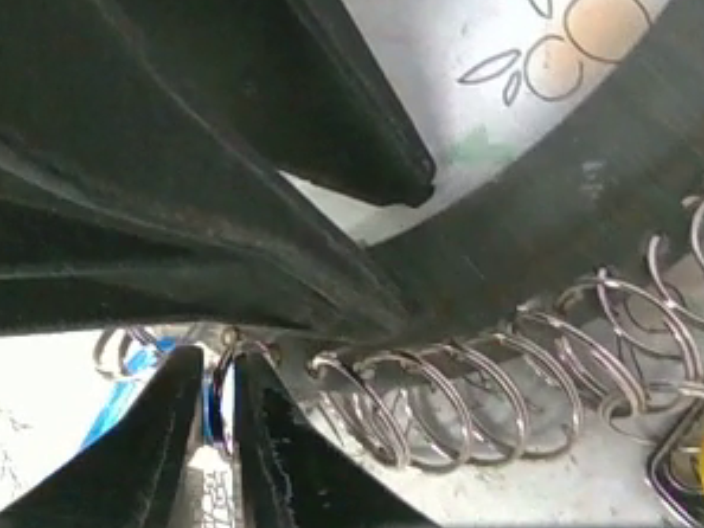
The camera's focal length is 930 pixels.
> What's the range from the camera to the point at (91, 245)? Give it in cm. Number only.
11.2
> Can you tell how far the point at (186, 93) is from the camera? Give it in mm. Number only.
93
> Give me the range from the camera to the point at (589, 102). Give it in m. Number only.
0.145
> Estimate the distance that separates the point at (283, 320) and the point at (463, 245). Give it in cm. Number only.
3.2
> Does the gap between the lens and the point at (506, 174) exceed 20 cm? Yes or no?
no
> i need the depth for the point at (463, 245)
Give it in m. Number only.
0.150
